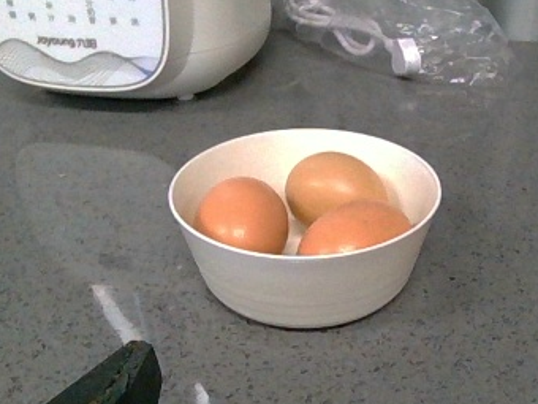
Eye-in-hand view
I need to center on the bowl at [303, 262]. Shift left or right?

left

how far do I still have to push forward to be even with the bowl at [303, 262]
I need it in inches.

4.7 inches

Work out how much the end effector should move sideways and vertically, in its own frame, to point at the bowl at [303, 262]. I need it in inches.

1.1 inches to the left, 2.4 inches down

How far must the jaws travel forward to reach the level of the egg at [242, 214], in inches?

6.4 inches

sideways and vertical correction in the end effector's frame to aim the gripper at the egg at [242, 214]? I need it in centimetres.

5.6 centimetres to the left, 6.6 centimetres down

